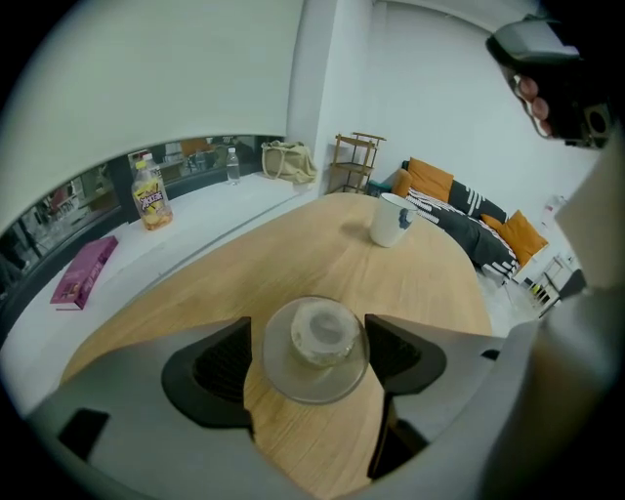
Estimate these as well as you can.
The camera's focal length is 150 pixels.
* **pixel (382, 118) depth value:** 48.2 in
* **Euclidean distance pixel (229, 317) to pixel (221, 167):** 34.6 in
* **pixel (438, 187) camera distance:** 48.2 in
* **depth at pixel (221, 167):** 27.4 in
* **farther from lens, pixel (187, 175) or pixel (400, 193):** pixel (400, 193)
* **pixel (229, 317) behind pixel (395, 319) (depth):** 2.8 in
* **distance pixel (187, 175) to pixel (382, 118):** 74.1 in
